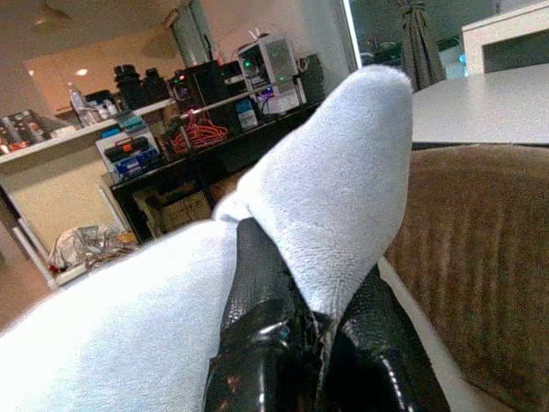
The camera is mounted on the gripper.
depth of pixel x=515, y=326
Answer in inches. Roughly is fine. 20 in
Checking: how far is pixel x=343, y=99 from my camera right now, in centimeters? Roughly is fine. 7 cm
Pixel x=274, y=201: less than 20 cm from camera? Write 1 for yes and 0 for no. 1
